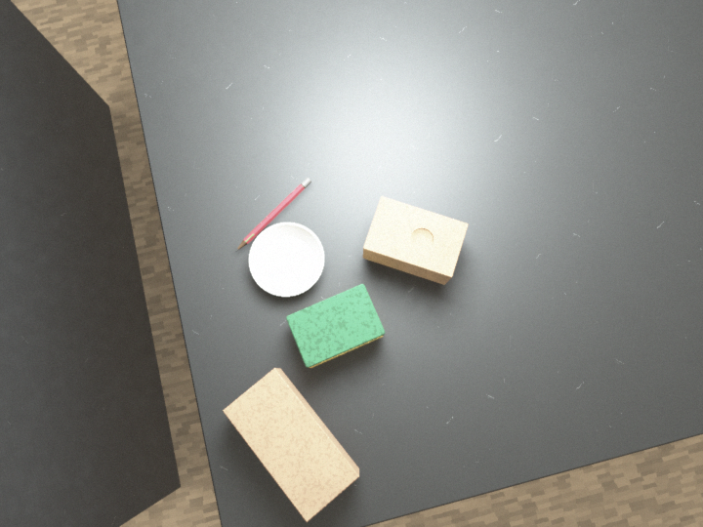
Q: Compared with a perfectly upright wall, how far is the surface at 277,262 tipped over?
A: 90 degrees.
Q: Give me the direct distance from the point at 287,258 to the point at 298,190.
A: 81mm.
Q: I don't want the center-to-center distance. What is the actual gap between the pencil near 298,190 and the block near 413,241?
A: 87mm.
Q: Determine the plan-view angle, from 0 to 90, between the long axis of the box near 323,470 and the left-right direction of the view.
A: 51 degrees.
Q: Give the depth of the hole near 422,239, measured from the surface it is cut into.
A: 4mm.
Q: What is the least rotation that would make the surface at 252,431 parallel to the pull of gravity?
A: 90 degrees.
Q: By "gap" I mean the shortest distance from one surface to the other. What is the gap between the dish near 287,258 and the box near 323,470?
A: 79mm.
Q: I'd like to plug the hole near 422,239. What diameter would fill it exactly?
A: 25mm.
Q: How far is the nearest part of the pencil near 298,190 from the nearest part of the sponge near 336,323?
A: 102mm.
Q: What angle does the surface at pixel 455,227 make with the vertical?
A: 90 degrees.
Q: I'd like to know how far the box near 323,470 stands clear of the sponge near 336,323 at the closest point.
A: 26mm.
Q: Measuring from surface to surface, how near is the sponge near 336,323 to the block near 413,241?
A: 35mm.
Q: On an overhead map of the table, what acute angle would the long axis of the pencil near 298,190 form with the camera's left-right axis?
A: 46 degrees.
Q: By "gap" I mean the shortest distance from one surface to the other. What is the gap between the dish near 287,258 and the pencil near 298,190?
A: 11mm.
